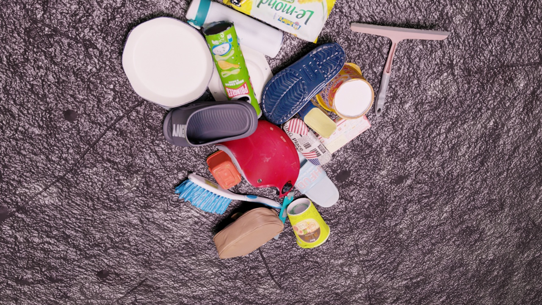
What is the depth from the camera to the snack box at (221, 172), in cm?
105.8
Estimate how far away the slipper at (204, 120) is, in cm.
91.3
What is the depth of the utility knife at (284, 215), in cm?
121.0
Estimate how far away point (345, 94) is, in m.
0.96
